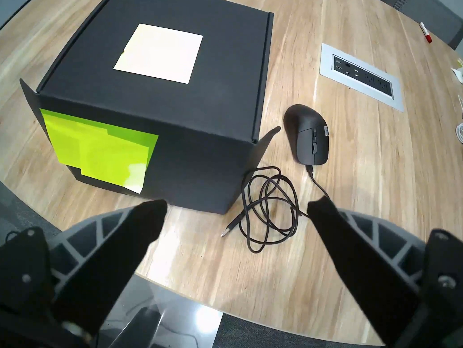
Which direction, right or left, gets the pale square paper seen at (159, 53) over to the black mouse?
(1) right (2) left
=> 1
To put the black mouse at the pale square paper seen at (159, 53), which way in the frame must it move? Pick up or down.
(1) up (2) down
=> 1
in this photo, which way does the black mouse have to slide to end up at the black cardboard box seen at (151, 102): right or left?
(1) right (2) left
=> 2
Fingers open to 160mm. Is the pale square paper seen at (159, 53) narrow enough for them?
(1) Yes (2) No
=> 1
